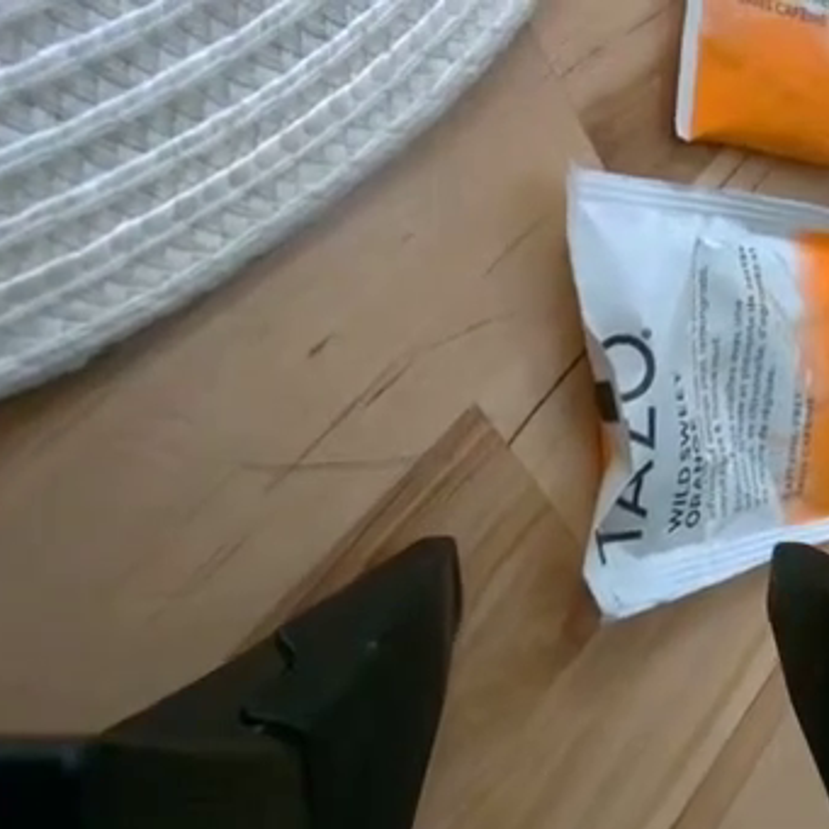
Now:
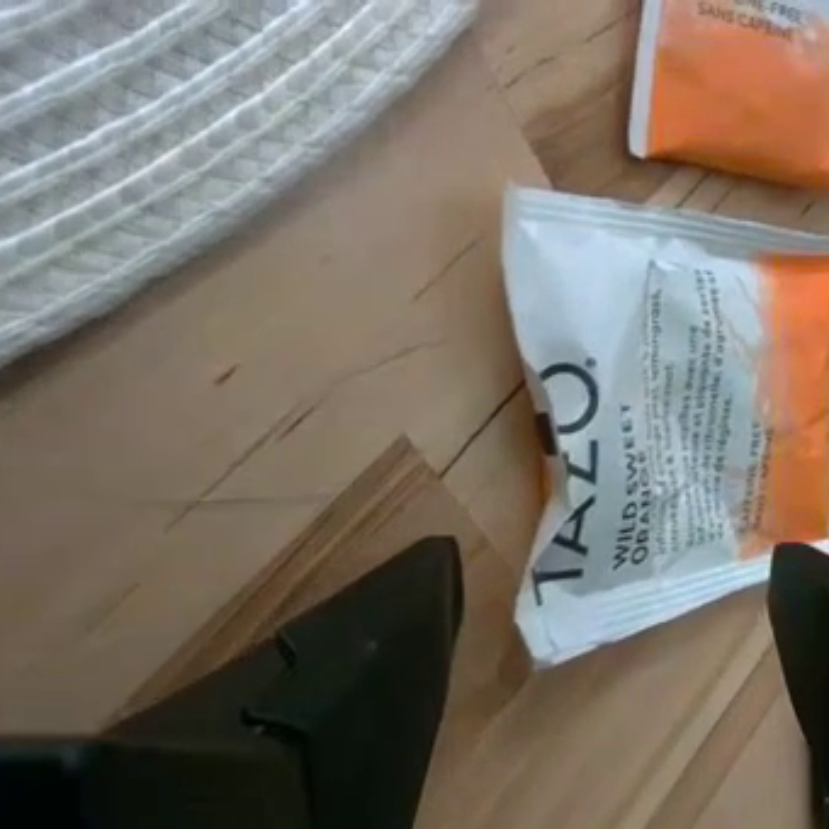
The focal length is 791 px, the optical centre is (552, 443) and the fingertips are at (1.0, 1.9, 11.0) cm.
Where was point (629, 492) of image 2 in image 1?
[683, 458]
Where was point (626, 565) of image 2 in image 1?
[680, 528]
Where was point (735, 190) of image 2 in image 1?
[774, 170]
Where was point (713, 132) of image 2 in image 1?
[753, 115]
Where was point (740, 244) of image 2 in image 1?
[780, 222]
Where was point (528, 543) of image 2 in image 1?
[591, 506]
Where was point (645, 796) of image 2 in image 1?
[699, 754]
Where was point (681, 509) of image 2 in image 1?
[729, 475]
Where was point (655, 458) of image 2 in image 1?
[704, 426]
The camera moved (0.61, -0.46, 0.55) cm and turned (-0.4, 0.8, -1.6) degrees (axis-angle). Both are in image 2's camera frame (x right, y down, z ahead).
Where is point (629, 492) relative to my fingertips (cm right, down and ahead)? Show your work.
In image 1: (683, 458)
Lens distortion: small
With the camera's turn undone = (683, 458) rotated by (0.4, -0.8, 1.6) degrees = (671, 456)
Parallax in x = 671 - 629 = 42 px
Pixels from centre = 671 - 552 = 119 px
Depth = (focal length * move right - pixels from centre * move ahead) / parallax = (791 * 0.61 - 119 * 0.55) / 42 = (482.51 - 65.45) / 42 = 417.06 / 42 = 9.9 cm
Right of the camera = (x - centre x) * depth / focal length = (629 - 552) * 9.9 / 791 = 1.0 cm
Down from the camera = (y - centre y) * depth / focal length = (492 - 443) * 9.9 / 791 = 0.6 cm
From the fingertips = (right, down, depth) - fingertips = (1.0, 0.6, 9.9) - (1.0, 1.9, 11.0) = (0.0, -1.3, -1.1) cm
Is that point where the fingertips would close? maybe
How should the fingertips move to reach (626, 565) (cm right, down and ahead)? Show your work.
In image 1: (680, 528)
Lens distortion: small
With the camera's turn undone = (680, 528) rotated by (0.4, -0.8, 1.6) degrees = (666, 526)
Parallax in x = 666 - 626 = 40 px
Pixels from centre = 666 - 552 = 114 px
Depth = (focal length * move right - pixels from centre * move ahead) / parallax = (791 * 0.61 - 114 * 0.55) / 40 = (482.51 - 62.7) / 40 = 419.81 / 40 = 10.5 cm
Right of the camera = (x - centre x) * depth / focal length = (626 - 552) * 10.5 / 791 = 1.0 cm
Down from the camera = (y - centre y) * depth / focal length = (565 - 443) * 10.5 / 791 = 1.6 cm
From the fingertips = (right, down, depth) - fingertips = (1.0, 1.6, 10.5) - (1.0, 1.9, 11.0) = (0.0, -0.3, -0.5) cm
Is that point where the fingertips would close? yes
